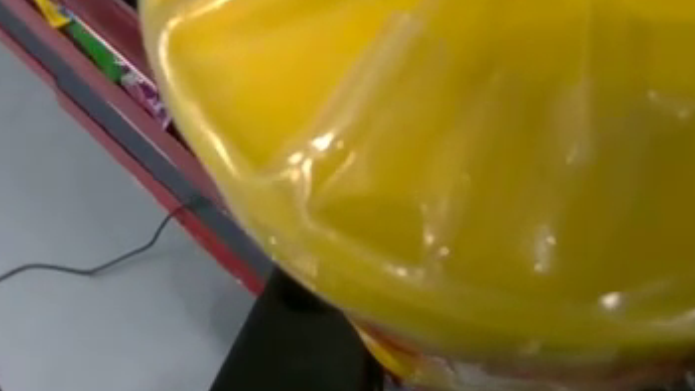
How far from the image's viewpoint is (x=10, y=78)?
1.524m

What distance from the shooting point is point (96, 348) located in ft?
4.232

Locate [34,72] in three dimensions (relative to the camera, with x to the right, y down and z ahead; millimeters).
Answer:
(-680, -274, 1509)

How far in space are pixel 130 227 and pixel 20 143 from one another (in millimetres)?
332

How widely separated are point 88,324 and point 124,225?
0.192m

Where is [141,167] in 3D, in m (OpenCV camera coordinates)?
(-0.386, -0.056, 1.302)

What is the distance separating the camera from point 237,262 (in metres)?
1.201

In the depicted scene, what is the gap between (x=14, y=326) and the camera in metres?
1.340

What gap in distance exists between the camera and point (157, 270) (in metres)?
1.313

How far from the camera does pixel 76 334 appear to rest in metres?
1.309

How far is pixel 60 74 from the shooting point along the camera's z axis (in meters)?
1.431

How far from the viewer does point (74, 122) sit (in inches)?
57.20

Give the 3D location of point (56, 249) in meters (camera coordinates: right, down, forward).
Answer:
(-0.561, 0.101, 1.367)

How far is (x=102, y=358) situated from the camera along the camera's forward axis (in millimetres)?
1281
